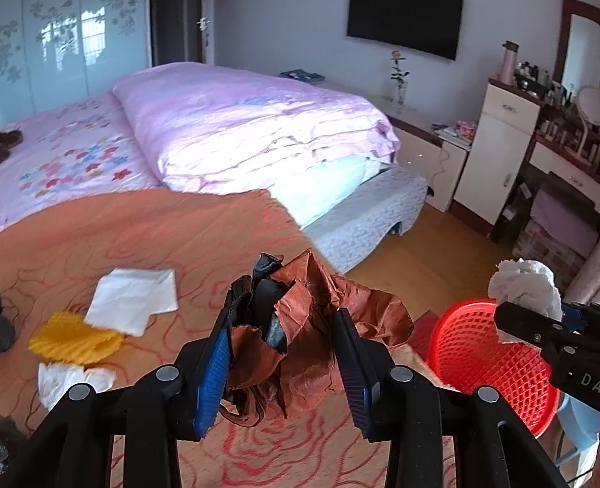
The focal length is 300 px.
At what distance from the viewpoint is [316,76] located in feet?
7.408

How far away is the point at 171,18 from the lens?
8.668 feet

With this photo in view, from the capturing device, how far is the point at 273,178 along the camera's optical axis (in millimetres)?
779

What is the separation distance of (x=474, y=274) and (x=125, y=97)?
176.3cm

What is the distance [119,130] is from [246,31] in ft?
9.116

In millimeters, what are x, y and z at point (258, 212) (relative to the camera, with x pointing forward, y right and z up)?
(372, -52, 40)

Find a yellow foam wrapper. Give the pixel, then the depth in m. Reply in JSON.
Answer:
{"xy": [74, 340], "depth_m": 0.171}

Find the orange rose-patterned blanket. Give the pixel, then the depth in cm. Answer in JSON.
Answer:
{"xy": [86, 223], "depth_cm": 33.7}

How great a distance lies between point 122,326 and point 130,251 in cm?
12.4

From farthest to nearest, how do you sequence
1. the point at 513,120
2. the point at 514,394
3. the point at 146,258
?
the point at 513,120, the point at 514,394, the point at 146,258

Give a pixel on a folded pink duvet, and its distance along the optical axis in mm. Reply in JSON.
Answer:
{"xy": [252, 125], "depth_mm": 714}

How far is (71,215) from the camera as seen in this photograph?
35.2 cm

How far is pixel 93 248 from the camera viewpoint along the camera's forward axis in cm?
28.8

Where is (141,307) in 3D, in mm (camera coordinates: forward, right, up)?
(206, -122, -49)

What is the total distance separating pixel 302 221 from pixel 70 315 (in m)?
0.743

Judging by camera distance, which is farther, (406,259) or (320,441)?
(406,259)

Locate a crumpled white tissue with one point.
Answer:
[67,381]

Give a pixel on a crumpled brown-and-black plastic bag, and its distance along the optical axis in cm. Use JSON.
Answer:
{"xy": [306, 325], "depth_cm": 11.3}

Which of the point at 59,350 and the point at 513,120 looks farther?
the point at 513,120

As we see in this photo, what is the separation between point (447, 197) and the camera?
150.5 cm

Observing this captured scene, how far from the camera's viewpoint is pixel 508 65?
979 millimetres

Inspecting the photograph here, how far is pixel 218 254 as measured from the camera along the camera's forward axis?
0.306 m
